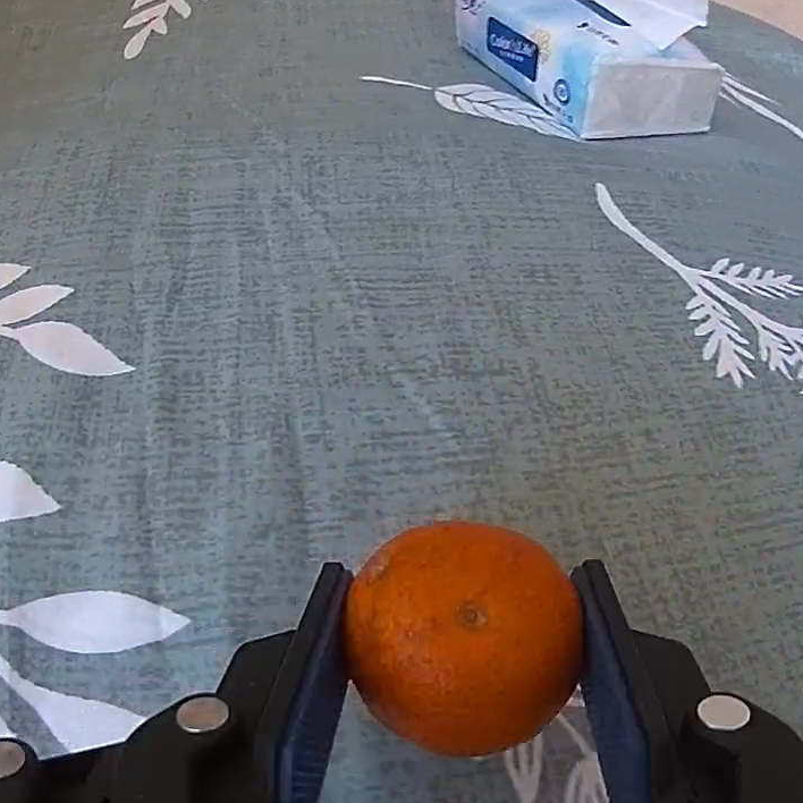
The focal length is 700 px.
(1) What's the grasp width for the orange-yellow fruit near (459, 618), in metres? Number only.
Solution: 0.037
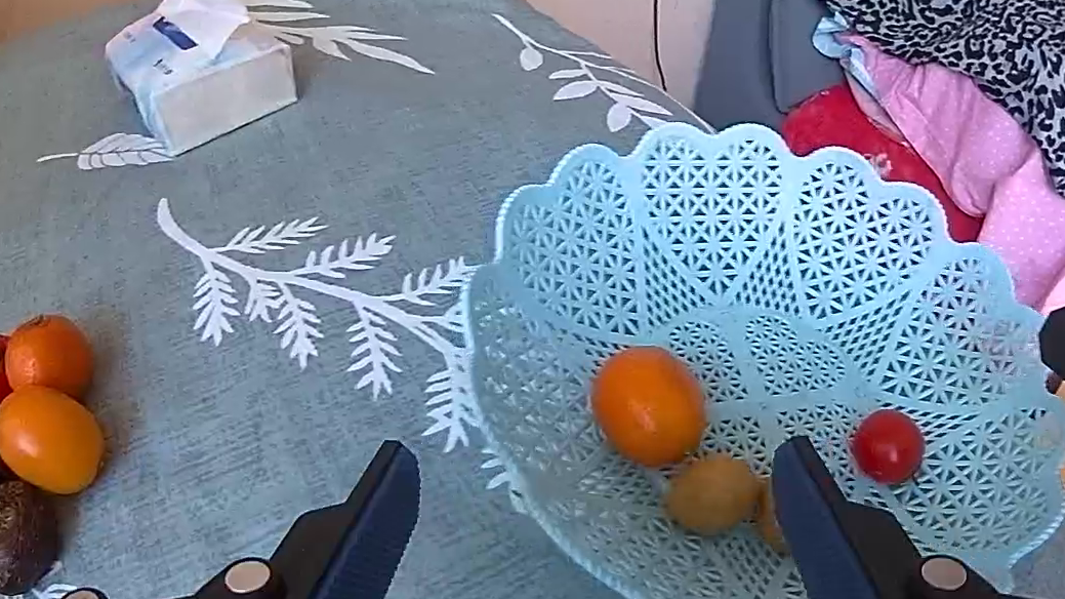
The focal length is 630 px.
(2) What's the grasp width for the oval orange fruit near (644, 392), in metres? Number only.
Solution: 0.034
